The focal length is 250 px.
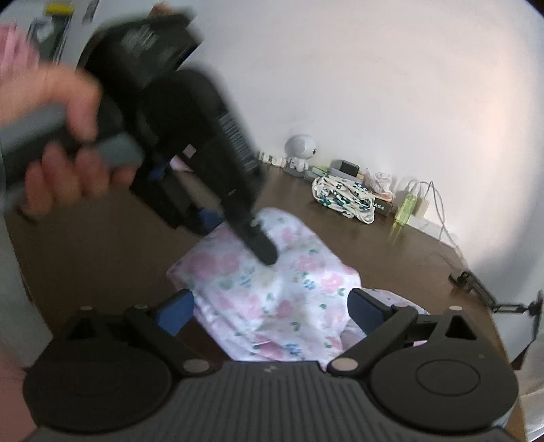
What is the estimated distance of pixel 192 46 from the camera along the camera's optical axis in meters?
0.13

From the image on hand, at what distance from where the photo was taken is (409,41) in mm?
541

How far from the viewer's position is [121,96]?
0.341ft

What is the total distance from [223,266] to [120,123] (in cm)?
11.7

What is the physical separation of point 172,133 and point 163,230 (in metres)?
0.19

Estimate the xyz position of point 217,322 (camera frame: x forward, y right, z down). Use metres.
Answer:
(0.162, -0.037, 0.062)

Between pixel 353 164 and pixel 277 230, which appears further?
pixel 353 164

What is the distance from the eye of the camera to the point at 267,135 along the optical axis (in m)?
0.85

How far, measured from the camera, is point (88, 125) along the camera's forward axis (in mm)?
90

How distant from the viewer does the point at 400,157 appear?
2.222 feet

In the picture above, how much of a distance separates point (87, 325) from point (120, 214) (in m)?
0.26

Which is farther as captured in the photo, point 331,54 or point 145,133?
point 331,54

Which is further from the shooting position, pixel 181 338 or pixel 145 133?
pixel 181 338

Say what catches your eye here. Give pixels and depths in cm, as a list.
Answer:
- garment (272, 289): 18.4 cm

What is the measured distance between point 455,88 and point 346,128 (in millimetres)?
395

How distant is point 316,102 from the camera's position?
0.74 metres

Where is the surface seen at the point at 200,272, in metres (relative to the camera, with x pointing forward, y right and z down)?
(0.174, -0.051, 0.029)

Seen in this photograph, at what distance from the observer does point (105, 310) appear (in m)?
0.16
